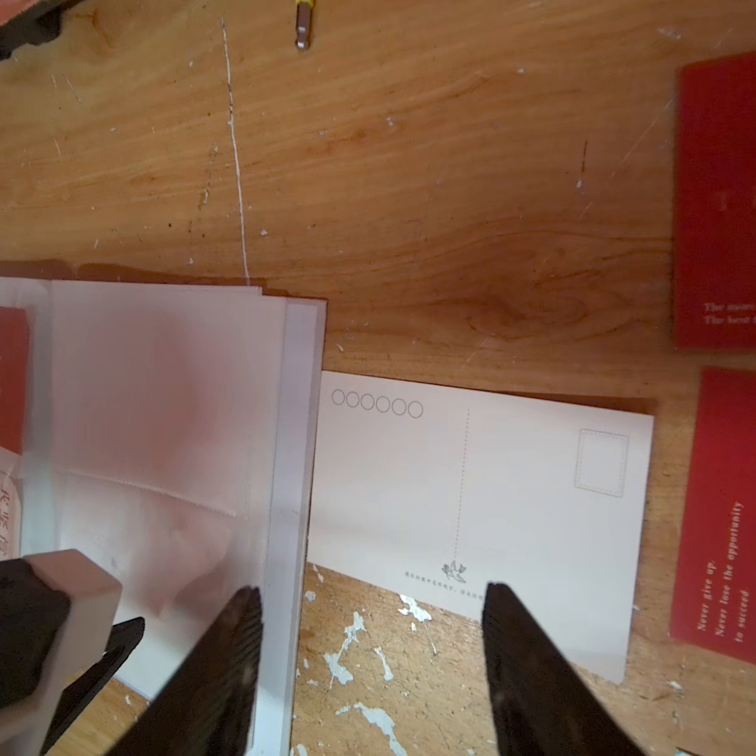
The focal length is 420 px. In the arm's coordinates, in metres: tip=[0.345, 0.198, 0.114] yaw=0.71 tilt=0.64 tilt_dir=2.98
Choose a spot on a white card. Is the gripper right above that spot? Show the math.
White card: pixel (469, 489)
Spot straight below the gripper: (474, 498)
Offset right in the picture ≈ -0.002 m
Offset up in the picture ≈ 0.003 m
Picture right, in the arm's axes = (cos(yaw), sin(yaw)) = (cos(0.71), sin(0.71)) = (0.758, 0.652)
Picture up, in the arm's axes = (-sin(yaw), cos(yaw)) = (-0.652, 0.758)
Move = offset right · picture right + offset up · picture up = -0.002 · (0.758, 0.652) + 0.003 · (-0.652, 0.758) = (-0.003, 0.001) m
Goal = tip + move = (0.345, 0.198) + (-0.003, 0.001) = (0.342, 0.199) m
Length of the move = √((-0.003)² + 0.001²) = 0.003 m
Lined up (within 0.02 m)? 0.003 < 0.02, so yes
